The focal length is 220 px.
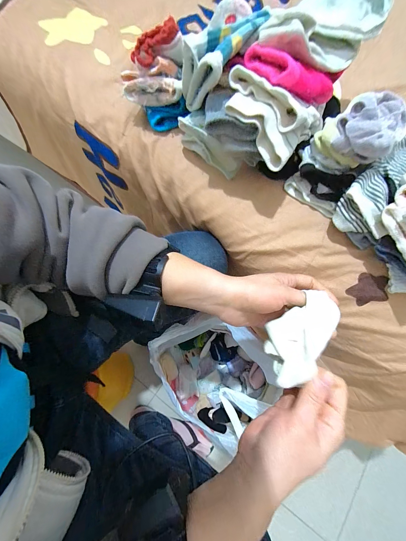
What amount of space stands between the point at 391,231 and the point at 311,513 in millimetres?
775

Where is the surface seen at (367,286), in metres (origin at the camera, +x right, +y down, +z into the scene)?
(0.208, 0.020, 0.280)

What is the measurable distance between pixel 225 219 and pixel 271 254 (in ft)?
0.27

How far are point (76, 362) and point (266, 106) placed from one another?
0.43 metres

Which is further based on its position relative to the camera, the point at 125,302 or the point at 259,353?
the point at 259,353

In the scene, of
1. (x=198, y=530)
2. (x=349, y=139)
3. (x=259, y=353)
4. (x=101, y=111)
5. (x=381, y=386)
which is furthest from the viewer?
(x=259, y=353)

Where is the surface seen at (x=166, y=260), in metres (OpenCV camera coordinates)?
(-0.044, -0.012, 0.265)

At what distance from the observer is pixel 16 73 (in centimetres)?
39.4

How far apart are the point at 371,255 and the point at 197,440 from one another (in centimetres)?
57.7

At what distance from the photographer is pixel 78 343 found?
341mm

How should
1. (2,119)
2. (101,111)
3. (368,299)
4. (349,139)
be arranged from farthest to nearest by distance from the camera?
(2,119)
(101,111)
(368,299)
(349,139)

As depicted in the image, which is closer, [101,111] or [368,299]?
[368,299]

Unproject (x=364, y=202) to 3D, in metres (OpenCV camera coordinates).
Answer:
(0.181, -0.076, 0.247)

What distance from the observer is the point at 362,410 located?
372 mm

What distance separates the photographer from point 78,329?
33.9cm

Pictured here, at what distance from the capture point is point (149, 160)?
0.34 metres

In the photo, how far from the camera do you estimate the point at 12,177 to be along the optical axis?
22.6 cm

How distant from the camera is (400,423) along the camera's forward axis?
1.143 feet

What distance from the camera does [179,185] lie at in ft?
1.08

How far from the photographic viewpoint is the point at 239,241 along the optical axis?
32.2 cm

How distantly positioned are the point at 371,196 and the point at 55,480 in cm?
46.5

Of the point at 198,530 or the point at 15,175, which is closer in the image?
the point at 198,530

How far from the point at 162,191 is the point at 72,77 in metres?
0.25
